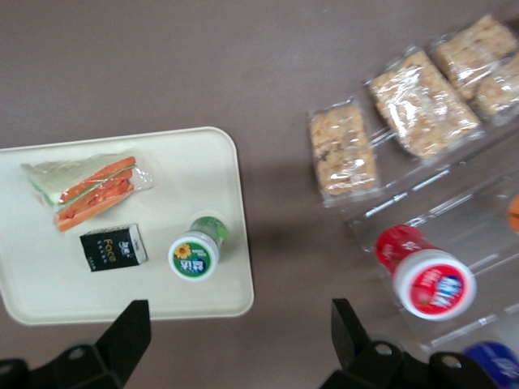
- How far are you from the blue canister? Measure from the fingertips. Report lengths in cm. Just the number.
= 23.9
